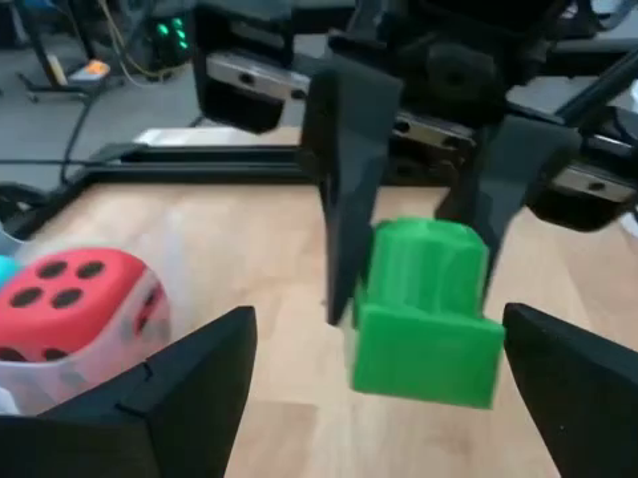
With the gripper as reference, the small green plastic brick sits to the right.
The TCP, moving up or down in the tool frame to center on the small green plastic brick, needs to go 0.4 centimeters down.
